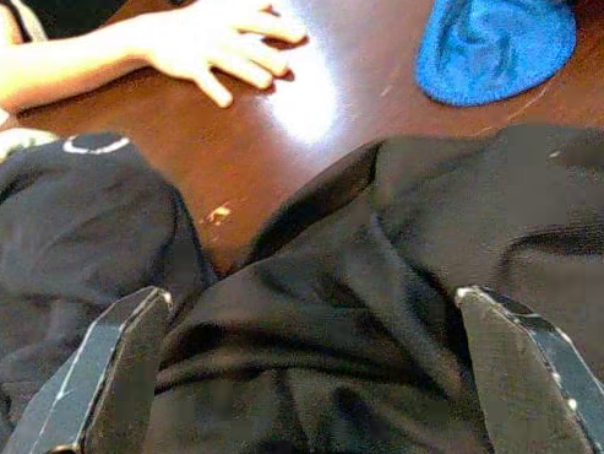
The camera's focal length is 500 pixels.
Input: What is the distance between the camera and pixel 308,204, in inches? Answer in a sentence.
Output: The camera is separated from pixel 308,204 by 11.1 inches.
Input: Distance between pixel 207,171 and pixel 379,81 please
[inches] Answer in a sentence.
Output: Between pixel 207,171 and pixel 379,81, the distance is 5.9 inches.
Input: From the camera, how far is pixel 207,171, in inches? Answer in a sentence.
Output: In camera coordinates, pixel 207,171 has a depth of 15.9 inches.
